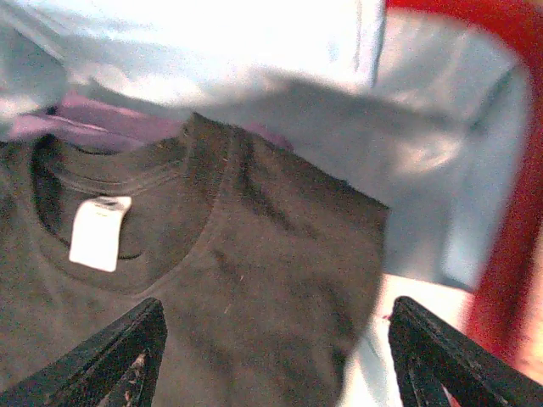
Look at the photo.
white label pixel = (99,233)
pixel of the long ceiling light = Long ceiling light not found.
